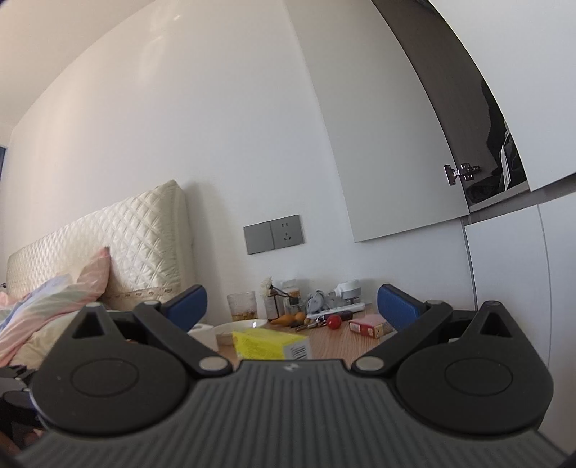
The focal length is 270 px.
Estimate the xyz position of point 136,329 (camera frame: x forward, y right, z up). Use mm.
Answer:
(76, -54, -37)

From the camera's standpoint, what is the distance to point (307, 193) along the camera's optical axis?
2.588ft

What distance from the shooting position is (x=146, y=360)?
0.169 feet

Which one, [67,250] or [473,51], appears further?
[67,250]

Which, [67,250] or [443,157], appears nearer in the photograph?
[443,157]

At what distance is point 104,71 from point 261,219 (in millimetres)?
1434

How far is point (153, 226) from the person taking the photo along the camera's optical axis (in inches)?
29.51

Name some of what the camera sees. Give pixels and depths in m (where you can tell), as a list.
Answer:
- red ball (334, 321): 0.509 m
- red-and-white small box (370, 325): 0.400 m
- glass (242, 306)

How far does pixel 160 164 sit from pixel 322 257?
0.695 metres

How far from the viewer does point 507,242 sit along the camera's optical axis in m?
0.436

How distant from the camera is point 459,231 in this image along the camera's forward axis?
670 mm

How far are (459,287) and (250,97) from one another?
920mm

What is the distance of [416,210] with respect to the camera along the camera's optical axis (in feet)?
2.256

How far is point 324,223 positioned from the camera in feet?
2.520

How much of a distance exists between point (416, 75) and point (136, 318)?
3.093ft

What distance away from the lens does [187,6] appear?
104.6 cm

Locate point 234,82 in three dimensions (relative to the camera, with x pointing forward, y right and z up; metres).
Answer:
(0.894, -0.220, 0.525)

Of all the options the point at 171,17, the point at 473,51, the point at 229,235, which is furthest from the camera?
the point at 171,17
